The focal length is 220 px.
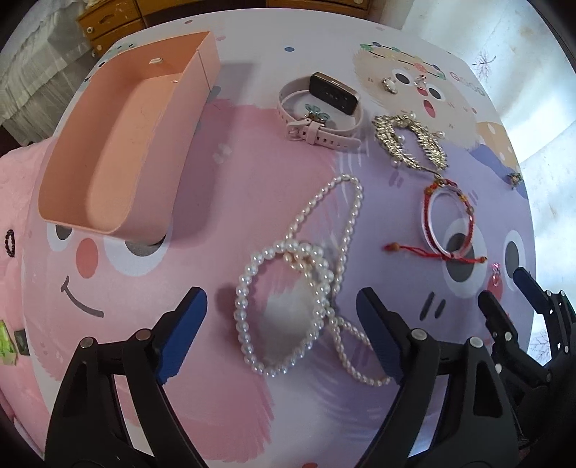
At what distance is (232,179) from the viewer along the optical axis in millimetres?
152

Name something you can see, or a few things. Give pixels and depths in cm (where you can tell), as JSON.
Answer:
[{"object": "red cord bracelet", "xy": [446, 223]}, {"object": "table", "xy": [252, 36]}, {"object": "pink tray", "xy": [118, 144], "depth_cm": 15.8}, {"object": "gold leaf necklace", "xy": [410, 144]}, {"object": "pink watch", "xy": [320, 104], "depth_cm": 16.7}, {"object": "pearl necklace", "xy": [298, 288]}]

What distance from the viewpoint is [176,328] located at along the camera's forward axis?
7.8cm

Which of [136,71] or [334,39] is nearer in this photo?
[136,71]

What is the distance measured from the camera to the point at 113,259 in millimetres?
139

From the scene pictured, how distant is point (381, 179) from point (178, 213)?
151mm

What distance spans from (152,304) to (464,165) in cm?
30.1

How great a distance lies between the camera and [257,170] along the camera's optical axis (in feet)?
0.504

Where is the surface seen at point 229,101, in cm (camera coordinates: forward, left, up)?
(16.8, 4.7, 11.0)

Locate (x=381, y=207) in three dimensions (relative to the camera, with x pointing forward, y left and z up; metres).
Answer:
(0.149, -0.071, 0.014)

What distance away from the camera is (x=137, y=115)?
0.164 metres

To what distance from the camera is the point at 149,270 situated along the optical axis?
0.138 meters

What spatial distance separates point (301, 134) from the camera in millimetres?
155

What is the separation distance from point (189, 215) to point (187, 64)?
6.00 inches

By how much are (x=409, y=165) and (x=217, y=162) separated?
0.497 ft

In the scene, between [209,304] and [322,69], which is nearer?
[209,304]

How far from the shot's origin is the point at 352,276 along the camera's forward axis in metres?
0.139

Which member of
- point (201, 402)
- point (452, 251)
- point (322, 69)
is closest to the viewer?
point (201, 402)
